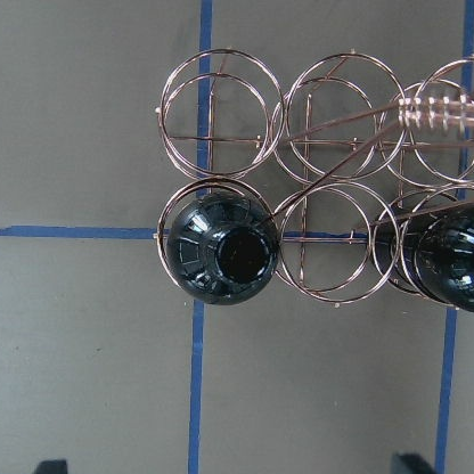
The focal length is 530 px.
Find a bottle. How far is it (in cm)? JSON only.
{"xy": [223, 236], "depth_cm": 23.1}
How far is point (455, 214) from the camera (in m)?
0.345
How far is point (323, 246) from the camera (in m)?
0.486
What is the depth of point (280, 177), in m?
0.481
